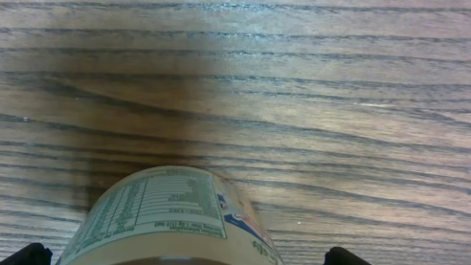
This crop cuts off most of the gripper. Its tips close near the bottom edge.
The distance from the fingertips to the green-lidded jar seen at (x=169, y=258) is 3.8 cm.
